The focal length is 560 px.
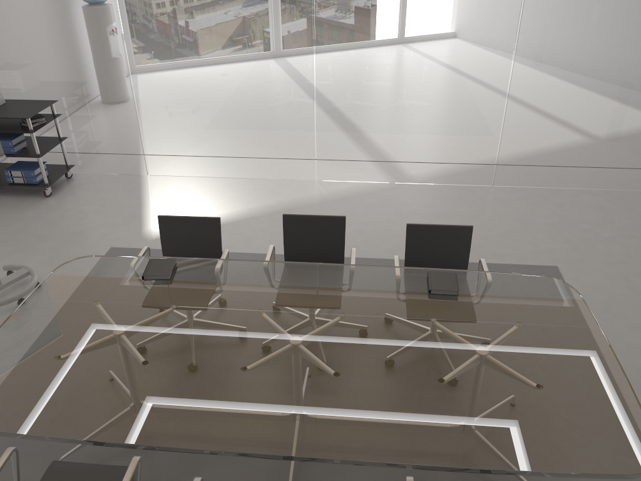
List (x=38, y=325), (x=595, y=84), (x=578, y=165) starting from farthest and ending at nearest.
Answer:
(x=578, y=165)
(x=595, y=84)
(x=38, y=325)

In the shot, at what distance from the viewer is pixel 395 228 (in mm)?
5117

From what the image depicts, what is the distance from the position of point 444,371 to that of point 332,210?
3.07 meters

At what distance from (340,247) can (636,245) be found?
2.84 m

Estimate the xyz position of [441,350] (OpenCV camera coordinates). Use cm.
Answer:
(58, 53, 266)

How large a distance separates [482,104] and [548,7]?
100 cm

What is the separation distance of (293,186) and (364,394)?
147 inches

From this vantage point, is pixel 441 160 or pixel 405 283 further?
pixel 441 160

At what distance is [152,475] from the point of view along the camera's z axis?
115 inches

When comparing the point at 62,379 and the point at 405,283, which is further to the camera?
the point at 405,283

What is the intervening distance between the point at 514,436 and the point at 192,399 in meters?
1.35

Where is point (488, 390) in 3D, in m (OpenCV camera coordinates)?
(0.74, 0.66, 2.44)

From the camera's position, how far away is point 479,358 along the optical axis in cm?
261

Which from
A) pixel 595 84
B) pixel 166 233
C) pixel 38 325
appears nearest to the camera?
pixel 38 325

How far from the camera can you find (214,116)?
18.9 feet

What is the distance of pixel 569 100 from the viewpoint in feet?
17.6

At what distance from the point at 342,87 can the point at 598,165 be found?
8.96 feet

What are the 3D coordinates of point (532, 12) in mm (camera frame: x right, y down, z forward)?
(1902, -2042, 4983)

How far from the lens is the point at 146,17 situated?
5.31 meters

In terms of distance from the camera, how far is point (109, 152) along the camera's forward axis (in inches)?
239

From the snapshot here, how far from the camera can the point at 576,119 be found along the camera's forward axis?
5.44m

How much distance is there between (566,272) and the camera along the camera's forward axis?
449cm

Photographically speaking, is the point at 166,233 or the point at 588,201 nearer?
the point at 166,233
